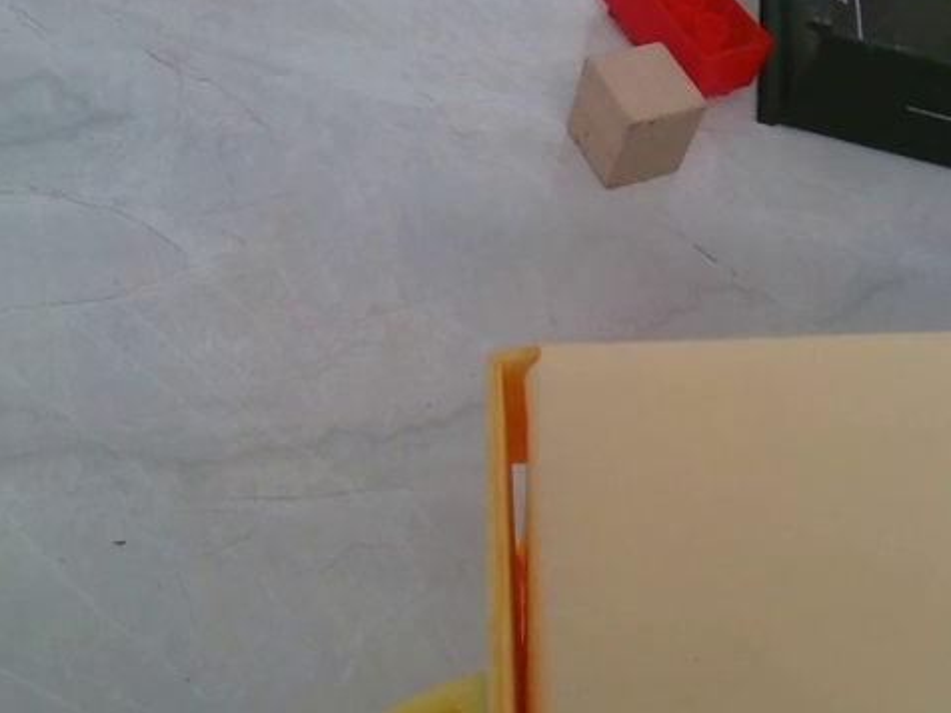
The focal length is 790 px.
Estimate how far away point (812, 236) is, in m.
0.269
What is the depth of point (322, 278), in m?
0.229
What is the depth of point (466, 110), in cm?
26.8
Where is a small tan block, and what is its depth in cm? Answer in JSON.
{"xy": [636, 108], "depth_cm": 23.9}
